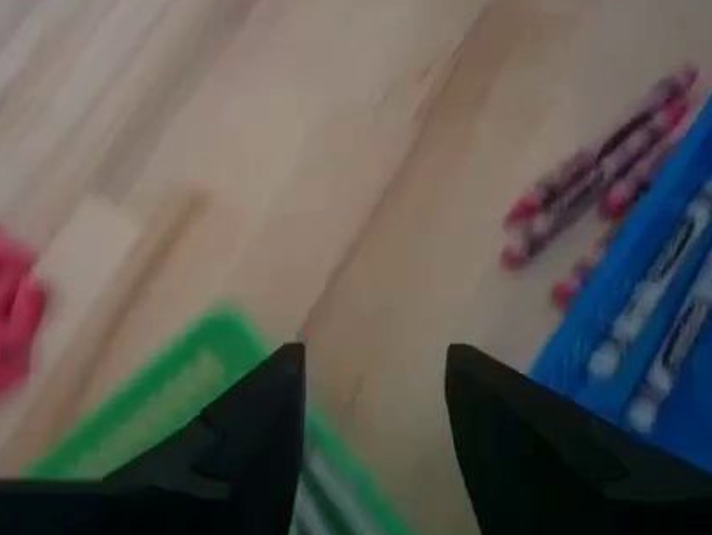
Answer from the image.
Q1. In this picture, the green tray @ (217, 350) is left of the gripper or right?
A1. Left.

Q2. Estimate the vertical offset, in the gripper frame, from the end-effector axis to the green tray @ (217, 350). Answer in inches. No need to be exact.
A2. Down 1 in.

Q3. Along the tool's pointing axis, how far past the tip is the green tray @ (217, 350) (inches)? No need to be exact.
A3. About 2 in.

